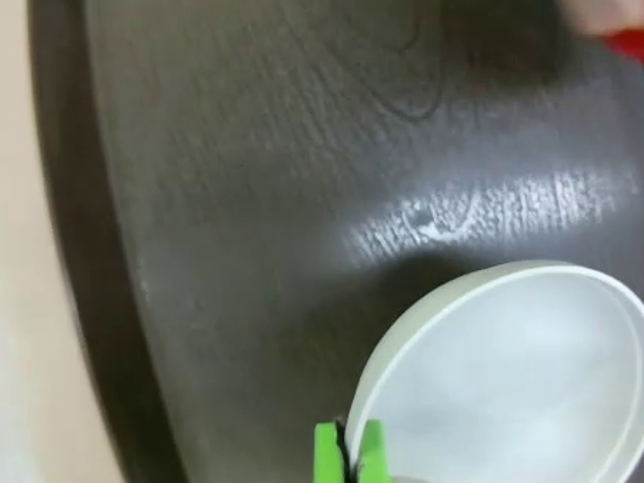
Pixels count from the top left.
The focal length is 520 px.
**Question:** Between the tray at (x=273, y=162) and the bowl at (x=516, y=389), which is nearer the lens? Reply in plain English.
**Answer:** The bowl is closest.

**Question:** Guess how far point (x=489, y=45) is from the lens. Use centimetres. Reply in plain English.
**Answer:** About 21.5cm.

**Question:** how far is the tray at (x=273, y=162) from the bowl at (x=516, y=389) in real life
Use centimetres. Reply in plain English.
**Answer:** Roughly 13.1cm in a straight line.

